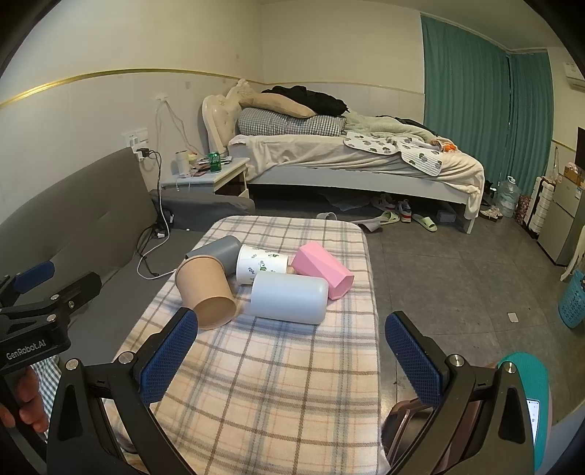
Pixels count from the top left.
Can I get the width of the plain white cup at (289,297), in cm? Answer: around 7 centimeters
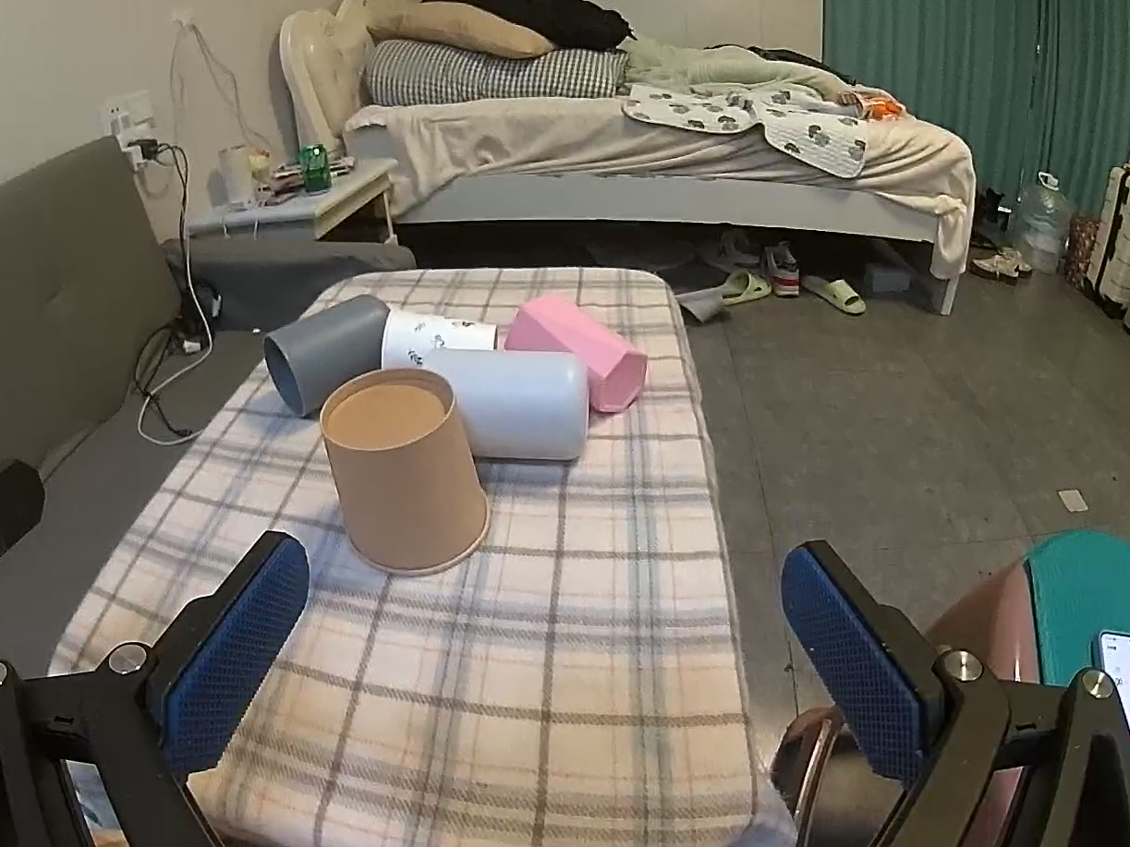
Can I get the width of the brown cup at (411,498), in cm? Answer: around 7 centimeters
